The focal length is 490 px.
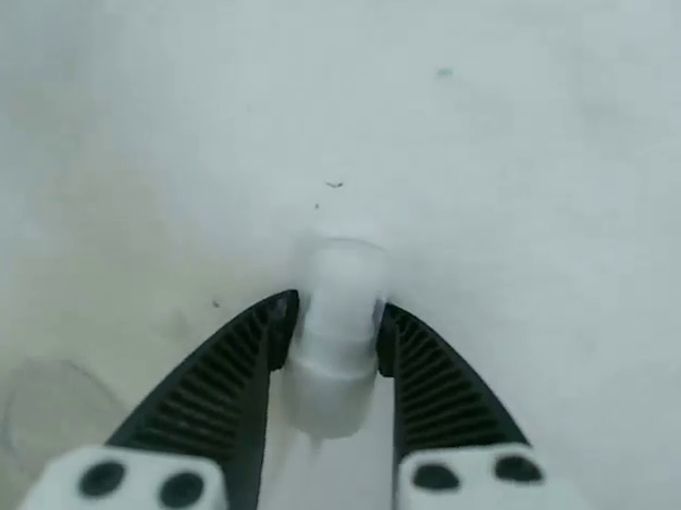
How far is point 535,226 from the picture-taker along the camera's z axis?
0.117 meters

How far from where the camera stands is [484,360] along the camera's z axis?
0.134 meters

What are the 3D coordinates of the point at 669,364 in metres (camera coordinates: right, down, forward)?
(0.088, 0.029, 0.129)

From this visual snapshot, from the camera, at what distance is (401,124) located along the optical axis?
111 mm

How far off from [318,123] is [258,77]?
0.054ft

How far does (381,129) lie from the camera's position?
11.2cm

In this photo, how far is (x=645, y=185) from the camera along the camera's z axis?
111mm

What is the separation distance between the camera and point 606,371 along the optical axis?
0.433ft

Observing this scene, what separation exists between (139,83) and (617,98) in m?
0.106

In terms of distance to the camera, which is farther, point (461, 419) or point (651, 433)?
point (651, 433)

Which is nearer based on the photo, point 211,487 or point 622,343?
point 211,487

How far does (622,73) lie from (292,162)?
7.4 cm

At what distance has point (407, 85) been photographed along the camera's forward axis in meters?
0.107

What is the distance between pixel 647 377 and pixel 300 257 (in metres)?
0.099

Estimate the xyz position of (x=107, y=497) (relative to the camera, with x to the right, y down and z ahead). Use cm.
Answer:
(-3.3, 3.5, 7.1)

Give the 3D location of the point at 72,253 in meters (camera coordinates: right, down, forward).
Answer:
(-0.072, 0.000, 0.134)

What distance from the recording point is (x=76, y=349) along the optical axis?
148 mm

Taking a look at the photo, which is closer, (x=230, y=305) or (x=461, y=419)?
(x=461, y=419)

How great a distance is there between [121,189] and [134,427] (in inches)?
2.47

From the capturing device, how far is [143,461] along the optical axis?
0.076 m

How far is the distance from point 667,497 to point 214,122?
17.0 cm
